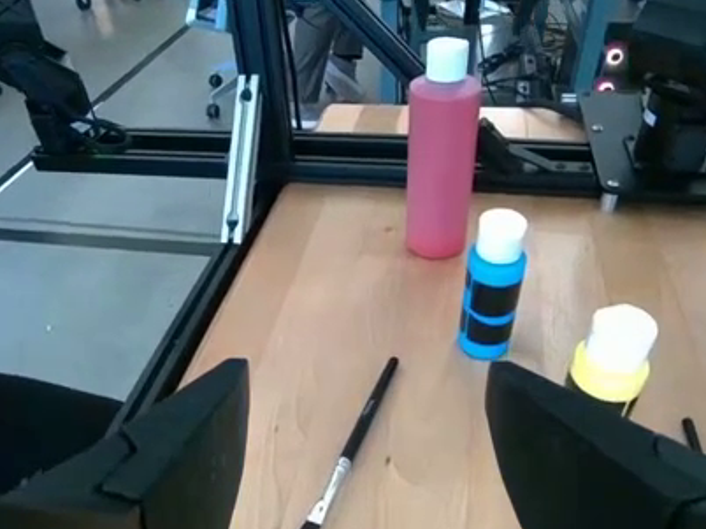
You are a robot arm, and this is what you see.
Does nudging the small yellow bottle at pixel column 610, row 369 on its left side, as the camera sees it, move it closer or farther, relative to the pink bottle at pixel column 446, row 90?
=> farther
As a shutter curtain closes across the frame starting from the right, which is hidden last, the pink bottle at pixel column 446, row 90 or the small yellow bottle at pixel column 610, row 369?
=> the pink bottle
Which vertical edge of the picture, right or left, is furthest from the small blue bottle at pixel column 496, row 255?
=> left
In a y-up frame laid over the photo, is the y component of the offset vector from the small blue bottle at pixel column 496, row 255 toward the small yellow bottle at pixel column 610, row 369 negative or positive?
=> negative
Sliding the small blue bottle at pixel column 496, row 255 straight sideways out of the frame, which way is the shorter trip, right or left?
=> right
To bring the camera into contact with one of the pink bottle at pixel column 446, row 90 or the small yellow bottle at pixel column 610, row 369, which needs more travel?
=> the pink bottle
